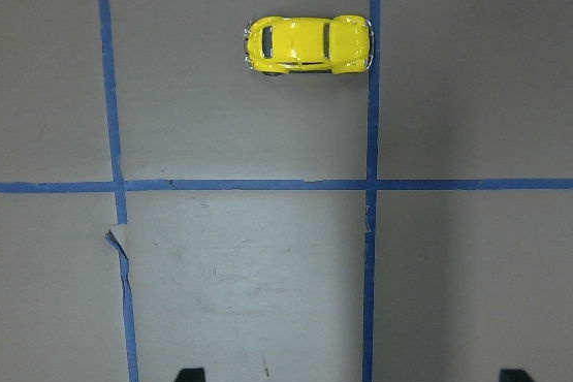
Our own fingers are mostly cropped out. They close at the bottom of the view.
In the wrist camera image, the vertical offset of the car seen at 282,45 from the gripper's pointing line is 7 inches up.
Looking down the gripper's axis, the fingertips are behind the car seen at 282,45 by 10 inches.
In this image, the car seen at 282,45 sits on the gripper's left.
